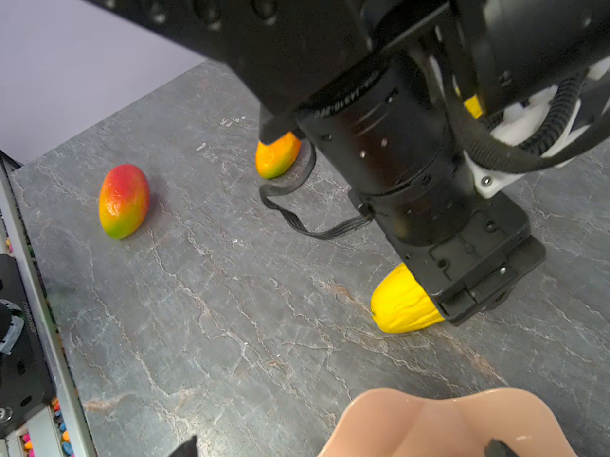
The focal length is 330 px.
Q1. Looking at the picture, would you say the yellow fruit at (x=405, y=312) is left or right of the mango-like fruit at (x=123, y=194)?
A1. right

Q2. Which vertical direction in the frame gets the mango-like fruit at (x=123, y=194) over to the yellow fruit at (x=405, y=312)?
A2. down

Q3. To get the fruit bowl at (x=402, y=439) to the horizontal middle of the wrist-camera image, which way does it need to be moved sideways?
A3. left

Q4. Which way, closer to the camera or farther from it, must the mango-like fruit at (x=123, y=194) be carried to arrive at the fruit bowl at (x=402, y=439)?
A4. closer

